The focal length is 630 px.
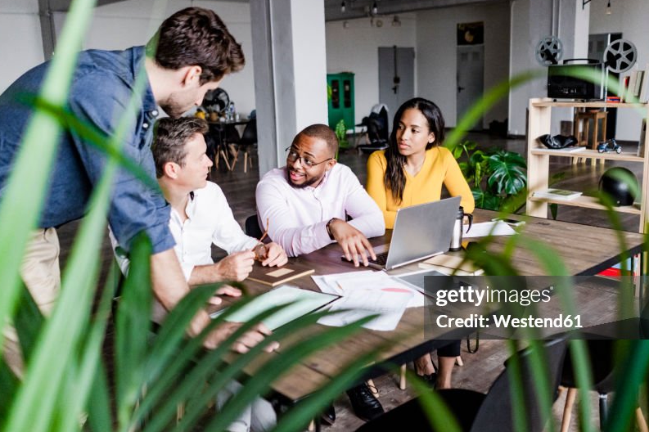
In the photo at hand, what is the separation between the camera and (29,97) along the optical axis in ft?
1.15

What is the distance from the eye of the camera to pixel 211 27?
82.0 inches

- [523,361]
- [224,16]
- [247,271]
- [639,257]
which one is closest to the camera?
[523,361]

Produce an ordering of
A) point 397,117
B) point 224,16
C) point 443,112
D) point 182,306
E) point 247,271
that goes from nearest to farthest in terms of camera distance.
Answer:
1. point 182,306
2. point 247,271
3. point 397,117
4. point 224,16
5. point 443,112

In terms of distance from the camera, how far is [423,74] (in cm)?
1899

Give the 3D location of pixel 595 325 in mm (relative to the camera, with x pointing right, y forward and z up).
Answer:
(1611, 3696, -650)

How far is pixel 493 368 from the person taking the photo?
3491 mm

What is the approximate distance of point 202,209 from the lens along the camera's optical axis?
8.91 ft

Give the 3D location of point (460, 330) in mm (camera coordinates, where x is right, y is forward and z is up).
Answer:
(403, 1853, -338)

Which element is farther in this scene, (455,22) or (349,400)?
(455,22)

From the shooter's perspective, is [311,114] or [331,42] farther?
[331,42]

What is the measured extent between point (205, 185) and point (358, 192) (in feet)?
2.94

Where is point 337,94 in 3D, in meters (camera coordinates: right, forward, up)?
(0.36, 17.13, 3.32)

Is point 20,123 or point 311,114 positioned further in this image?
point 311,114

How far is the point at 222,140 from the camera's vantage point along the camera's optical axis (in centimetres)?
1118

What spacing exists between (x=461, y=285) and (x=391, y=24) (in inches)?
683

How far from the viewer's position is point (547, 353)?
1.58 m

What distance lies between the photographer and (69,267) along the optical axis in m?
0.40

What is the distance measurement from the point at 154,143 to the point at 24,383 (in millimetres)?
2176

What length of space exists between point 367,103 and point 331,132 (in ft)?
51.5

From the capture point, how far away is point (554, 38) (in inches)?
422

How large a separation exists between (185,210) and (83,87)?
984 millimetres

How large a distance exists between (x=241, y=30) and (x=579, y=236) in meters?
13.9
